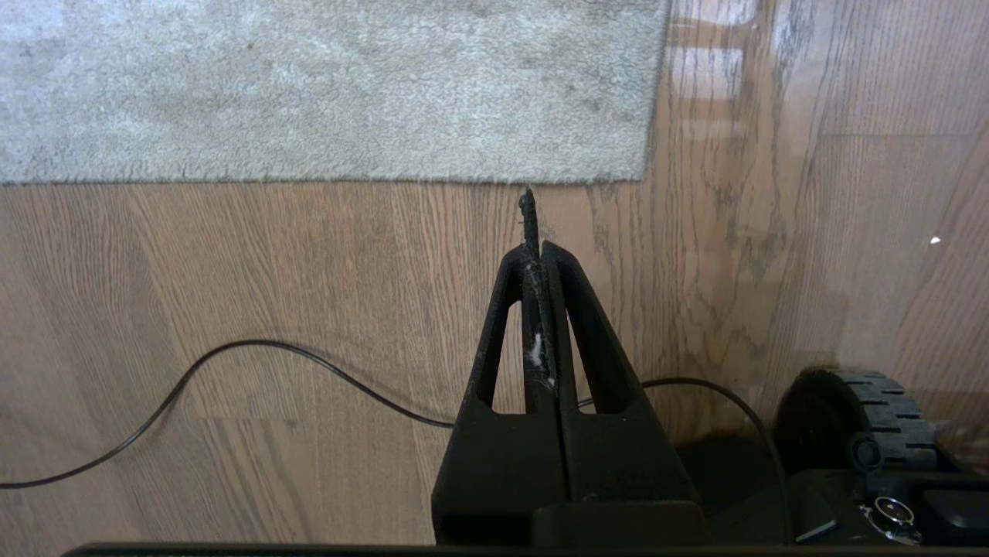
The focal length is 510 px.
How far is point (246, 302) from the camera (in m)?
0.51
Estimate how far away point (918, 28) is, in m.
0.40
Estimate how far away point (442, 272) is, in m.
0.49
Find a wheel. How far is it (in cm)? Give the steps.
Position in the image: (843, 404)
Edge pixels: (775, 421), (922, 418)
Size in the image = sqrt((922 - 775)**2 + (421 - 418)**2) = 147 px
Actual size ~ 13.6 cm
Depth = focal length * actual size / size in the image = 510 * 13.6 / 147 = 47.2 cm
